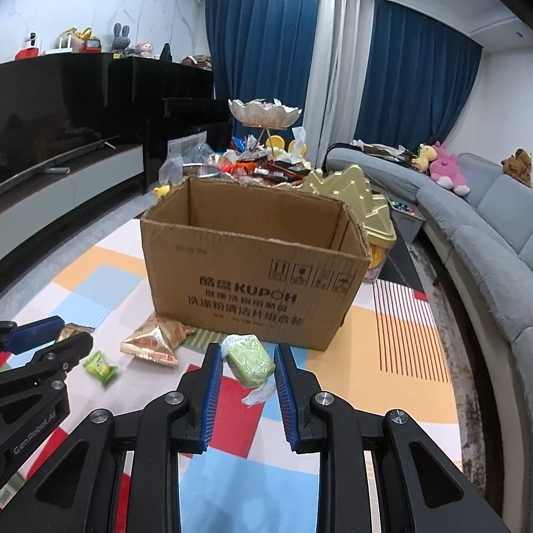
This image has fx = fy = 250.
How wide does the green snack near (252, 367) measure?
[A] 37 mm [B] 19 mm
B
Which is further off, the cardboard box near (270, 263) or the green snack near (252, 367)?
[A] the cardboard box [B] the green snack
A
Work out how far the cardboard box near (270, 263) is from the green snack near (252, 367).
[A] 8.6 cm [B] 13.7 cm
B
